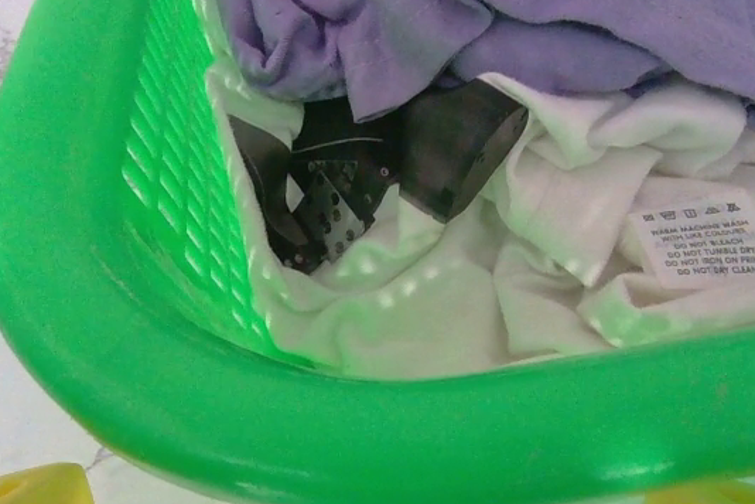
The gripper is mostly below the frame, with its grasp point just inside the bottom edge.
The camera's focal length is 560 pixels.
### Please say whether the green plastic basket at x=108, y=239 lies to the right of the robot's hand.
No.

